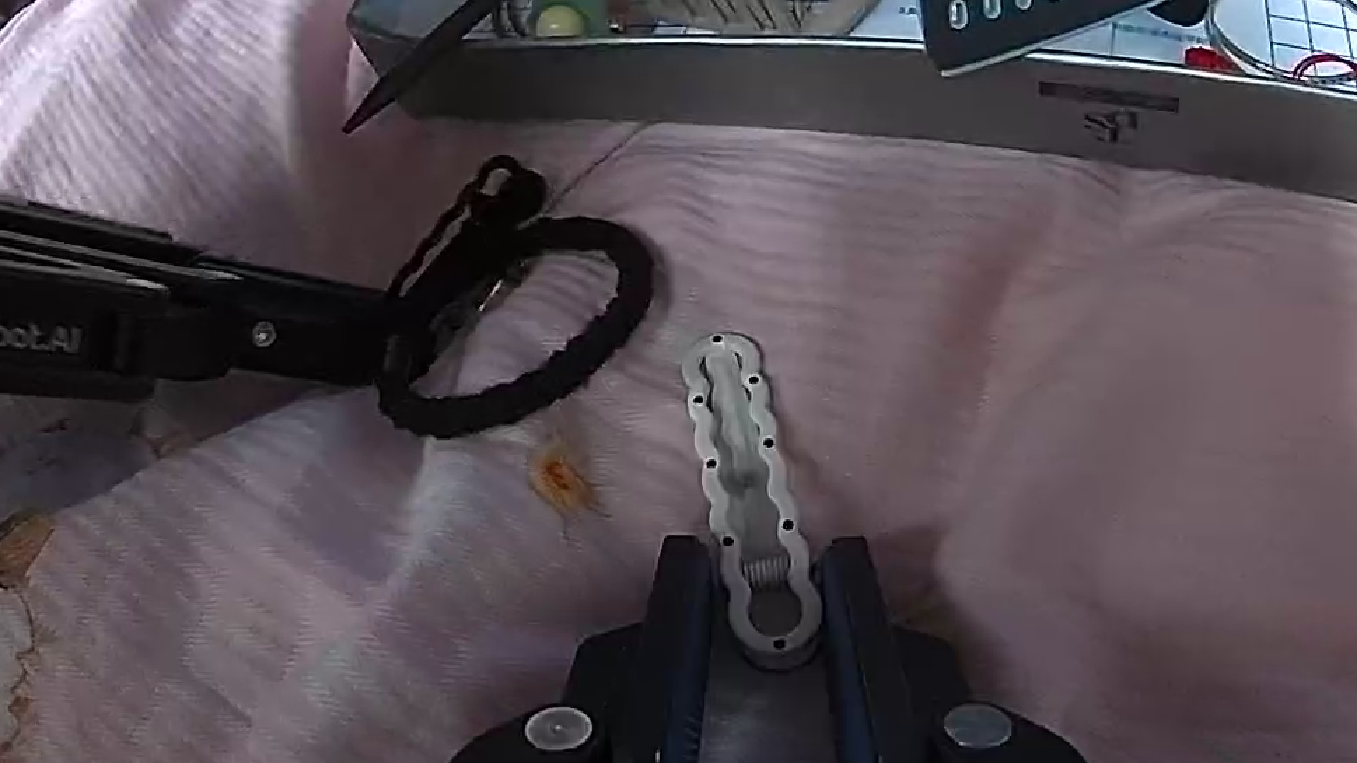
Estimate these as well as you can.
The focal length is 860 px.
Input: In terms of the image's left and right, which way does the wavy silver clip go to reach the tray at (1058, 100)?
1: right
2: left
Output: 1: right
Input: Does the wavy silver clip span more than 26 millimetres in width?
1: Yes
2: No
Output: 2: No
Input: With the tray at (1058, 100) as the fixed target, is the wavy silver clip moved down or up in the image?
1: up
2: down
Output: 1: up
